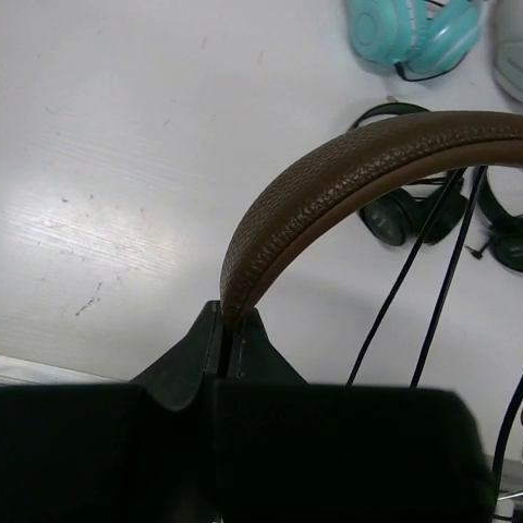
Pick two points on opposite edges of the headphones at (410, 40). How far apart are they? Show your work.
Physical size ≈ 13.7 cm
Opposite edges: (350, 40), (477, 40)
Apparent size = 477 − 350 = 127 px
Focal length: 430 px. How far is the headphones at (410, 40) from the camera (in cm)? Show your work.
Depth = focal length × physical size / apparent size = 430 × 13.7 / 127 = 46.4 cm
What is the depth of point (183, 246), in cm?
45.2
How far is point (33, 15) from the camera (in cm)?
43.1
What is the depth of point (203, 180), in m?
0.460
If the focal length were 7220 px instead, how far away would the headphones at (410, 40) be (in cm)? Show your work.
Depth = focal length × physical size / apparent size = 7220 × 13.7 / 127 = 778.9 cm
